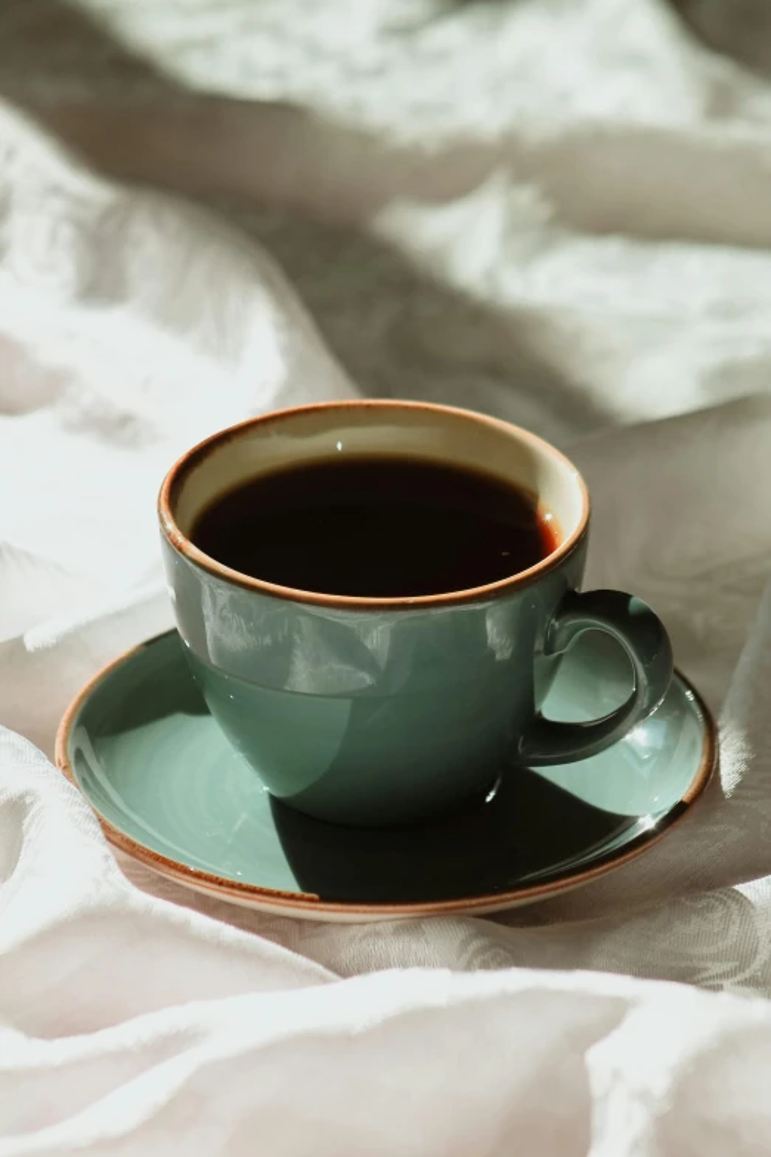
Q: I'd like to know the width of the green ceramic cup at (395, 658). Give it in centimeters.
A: The estimated width of the green ceramic cup at (395, 658) is 9.1 centimeters.
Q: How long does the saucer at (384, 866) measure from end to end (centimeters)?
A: The actual length of the saucer at (384, 866) is close to 13.7 centimeters.
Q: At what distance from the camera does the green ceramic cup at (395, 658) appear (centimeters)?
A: Along the camera's viewing axis, the green ceramic cup at (395, 658) is 45.4 centimeters out.
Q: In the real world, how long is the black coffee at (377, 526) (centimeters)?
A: Taking its longest dimension, the black coffee at (377, 526) measures about 8.1 centimeters.
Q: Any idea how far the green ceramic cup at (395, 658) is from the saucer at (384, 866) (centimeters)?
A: Between the green ceramic cup at (395, 658) and the saucer at (384, 866), the distance is 5.0 centimeters.
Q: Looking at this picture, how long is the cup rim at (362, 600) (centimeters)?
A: At its longest, the cup rim at (362, 600) measures roughly 8.9 centimeters.
